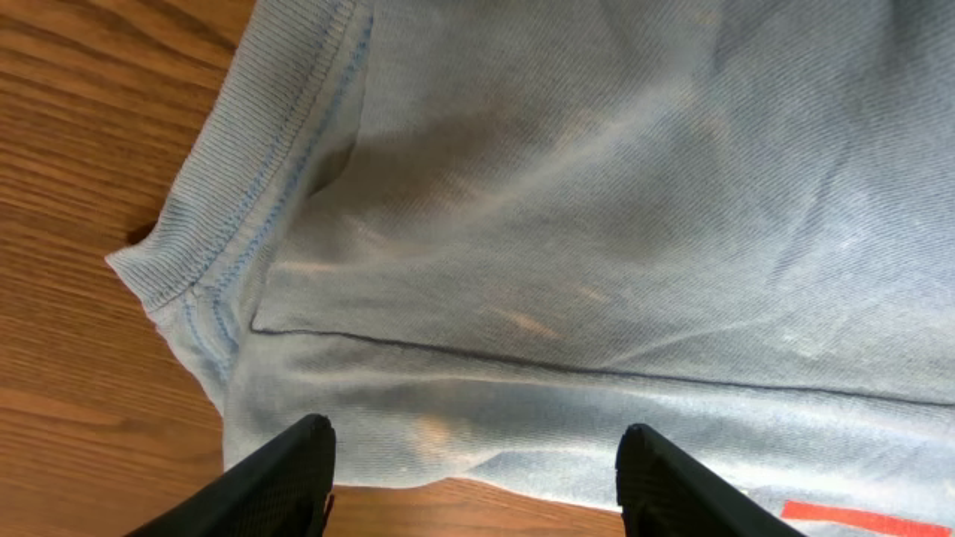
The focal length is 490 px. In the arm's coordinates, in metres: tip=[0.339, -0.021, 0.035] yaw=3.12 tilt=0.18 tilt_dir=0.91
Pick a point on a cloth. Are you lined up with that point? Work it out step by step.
Cloth: pixel (552, 223)
Spot straight below the gripper: (493, 305)
Gap right in the picture ≈ 0.013 m
Gap up in the picture ≈ 0.025 m
Picture right, in the arm's axes = (cos(yaw), sin(yaw)) = (cos(3.12), sin(3.12)) = (-1.000, 0.022)
Picture up, in the arm's axes = (-sin(yaw), cos(yaw)) = (-0.022, -1.000)
Move = gap right · picture right + gap up · picture up = 0.013 · (-1.000, 0.022) + 0.025 · (-0.022, -1.000) = (-0.014, -0.025) m
Target = tip + move = (0.339, -0.021) + (-0.014, -0.025) = (0.325, -0.046) m
Length of the move = √((-0.014)² + (-0.025)²) = 0.029 m
Lined up (within 0.02 m)? 0.029 ≥ 0.02, so no
